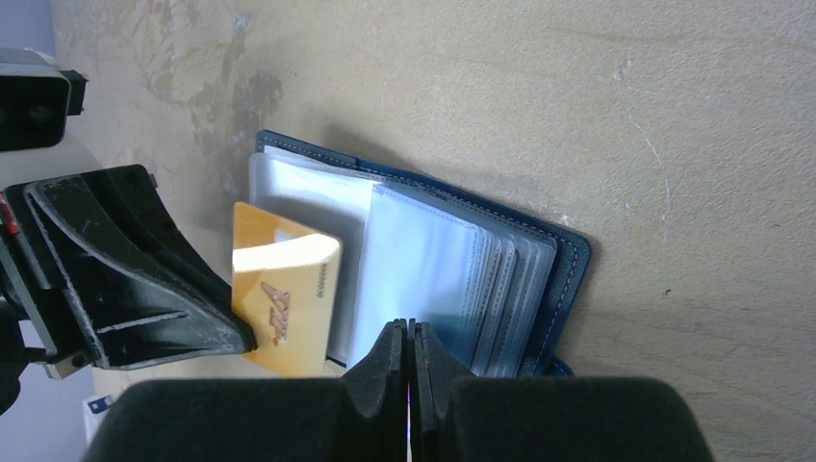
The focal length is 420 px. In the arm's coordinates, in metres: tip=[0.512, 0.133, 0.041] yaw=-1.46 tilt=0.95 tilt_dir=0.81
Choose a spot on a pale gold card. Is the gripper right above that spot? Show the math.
Pale gold card: pixel (284, 254)
Spot straight below the gripper: (458, 321)
Gap right in the picture ≈ -0.064 m
Gap up in the picture ≈ 0.026 m
Picture right, in the arm's axes = (cos(yaw), sin(yaw)) = (cos(-1.46), sin(-1.46)) = (0.111, -0.994)
Picture up, in the arm's axes = (-sin(yaw), cos(yaw)) = (0.994, 0.111)
Move = gap right × picture right + gap up × picture up = -0.064 × (0.111, -0.994) + 0.026 × (0.994, 0.111) = (0.019, 0.067) m
New position = tip + move = (0.512, 0.133) + (0.019, 0.067) = (0.531, 0.200) m
Length of the move = √(0.019² + 0.067²) = 0.070 m
Lined up (within 0.02 m)? 0.070 ≥ 0.02, so no
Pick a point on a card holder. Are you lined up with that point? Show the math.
Card holder: pixel (573, 252)
Spot straight below the gripper: (458, 321)
Gap right in the picture ≈ 0.049 m
Gap up in the picture ≈ 0.032 m
Picture right, in the arm's axes = (cos(yaw), sin(yaw)) = (cos(-1.46), sin(-1.46)) = (0.111, -0.994)
Picture up, in the arm's axes = (-sin(yaw), cos(yaw)) = (0.994, 0.111)
Move = gap right × picture right + gap up × picture up = 0.049 × (0.111, -0.994) + 0.032 × (0.994, 0.111) = (0.037, -0.045) m
New position = tip + move = (0.512, 0.133) + (0.037, -0.045) = (0.549, 0.088) m
Length of the move = √(0.037² + (-0.045)²) = 0.058 m
Lined up (within 0.02 m)? 0.058 ≥ 0.02, so no
